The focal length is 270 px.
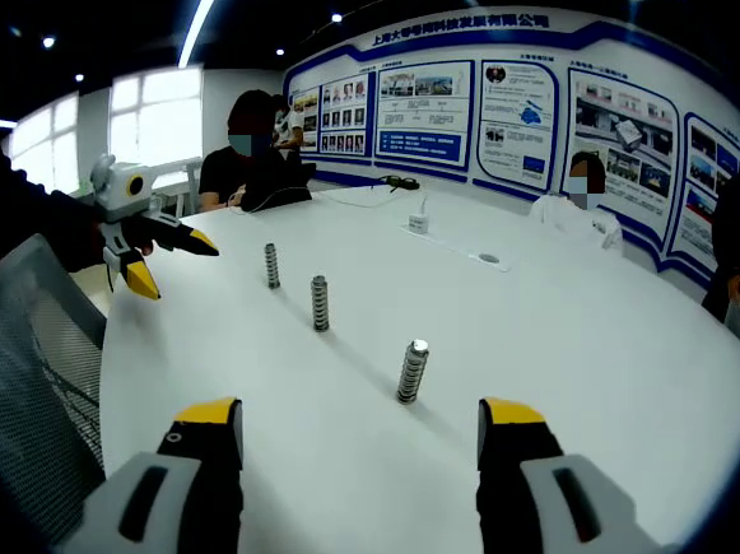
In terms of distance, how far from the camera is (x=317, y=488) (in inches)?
4.96

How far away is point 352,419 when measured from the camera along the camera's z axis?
178mm

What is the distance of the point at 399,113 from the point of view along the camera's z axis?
2416mm

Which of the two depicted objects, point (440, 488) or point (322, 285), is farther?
point (322, 285)

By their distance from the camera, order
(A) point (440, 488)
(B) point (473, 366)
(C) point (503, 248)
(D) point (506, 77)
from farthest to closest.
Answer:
(D) point (506, 77)
(C) point (503, 248)
(B) point (473, 366)
(A) point (440, 488)

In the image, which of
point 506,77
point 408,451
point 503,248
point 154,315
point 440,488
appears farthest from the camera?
point 506,77

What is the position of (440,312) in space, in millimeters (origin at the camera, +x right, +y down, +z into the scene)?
(83, 42, 308)

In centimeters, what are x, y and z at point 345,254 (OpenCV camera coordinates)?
(-4.0, -3.8, 44.7)

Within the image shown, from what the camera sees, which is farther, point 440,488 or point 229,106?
point 229,106

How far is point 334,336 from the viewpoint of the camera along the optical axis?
0.260 metres

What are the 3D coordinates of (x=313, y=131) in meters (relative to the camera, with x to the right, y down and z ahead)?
(-0.825, -2.182, 3.555)

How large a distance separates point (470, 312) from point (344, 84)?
357.4 centimetres

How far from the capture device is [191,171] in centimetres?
109.5

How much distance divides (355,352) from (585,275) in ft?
1.717

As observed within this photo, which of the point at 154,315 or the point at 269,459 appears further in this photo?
the point at 154,315

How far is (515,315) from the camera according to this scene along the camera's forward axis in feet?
1.009

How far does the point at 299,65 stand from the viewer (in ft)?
10.907

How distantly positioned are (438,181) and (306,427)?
2538 millimetres

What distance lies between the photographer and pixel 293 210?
2.276ft

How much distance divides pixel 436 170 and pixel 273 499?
8.602ft

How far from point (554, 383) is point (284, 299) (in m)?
0.315

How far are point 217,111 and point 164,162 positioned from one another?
1207mm

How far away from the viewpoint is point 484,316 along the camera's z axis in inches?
11.99
